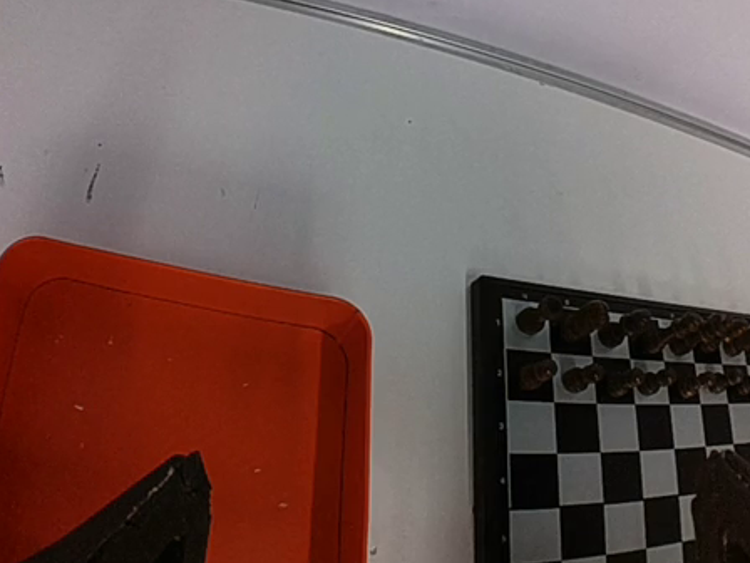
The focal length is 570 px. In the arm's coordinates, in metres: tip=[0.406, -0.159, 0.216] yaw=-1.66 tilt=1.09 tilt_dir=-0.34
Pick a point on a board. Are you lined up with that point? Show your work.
Board: pixel (581, 476)
Where the gripper would land if lowered vertically: (281, 512)
Gap right in the image ≈ 0.169 m
Gap up in the image ≈ 0.025 m
Image right, in the arm's axes = (cos(yaw), sin(yaw)) = (cos(-1.66), sin(-1.66)) = (-0.089, -0.996)
Image up, in the arm's axes = (-sin(yaw), cos(yaw)) = (0.996, -0.089)
Move = gap right × image right + gap up × image up = 0.169 × (-0.089, -0.996) + 0.025 × (0.996, -0.089) = (0.010, -0.171) m
New position = tip + move = (0.406, -0.159) + (0.010, -0.171) = (0.416, -0.330) m
Distance to move = √(0.010² + (-0.171)²) = 0.171 m
Lined up (within 0.02 m)? 0.171 ≥ 0.02, so no
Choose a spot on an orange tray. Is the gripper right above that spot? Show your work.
Orange tray: pixel (113, 362)
Where the gripper would land if lowered vertically: (281, 512)
Gap right in the image ≈ -0.097 m
Gap up in the image ≈ 0.062 m
Image right, in the arm's axes = (cos(yaw), sin(yaw)) = (cos(-1.66), sin(-1.66)) = (-0.089, -0.996)
Image up, in the arm's axes = (-sin(yaw), cos(yaw)) = (0.996, -0.089)
Move = gap right × image right + gap up × image up = -0.097 × (-0.089, -0.996) + 0.062 × (0.996, -0.089) = (0.070, 0.091) m
New position = tip + move = (0.406, -0.159) + (0.070, 0.091) = (0.476, -0.068) m
Distance to move = √(0.070² + 0.091²) = 0.115 m
Lined up (within 0.02 m)? 0.115 ≥ 0.02, so no
